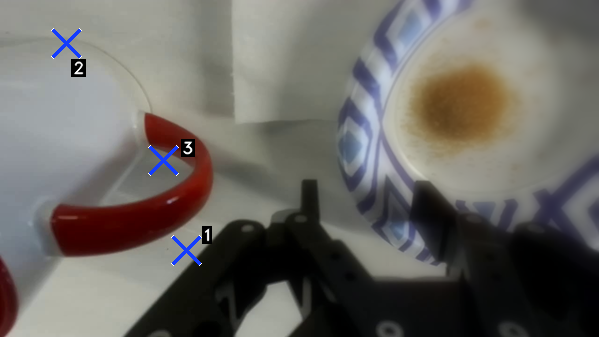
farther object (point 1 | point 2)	point 1
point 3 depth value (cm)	19.8
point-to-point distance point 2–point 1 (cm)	14.3
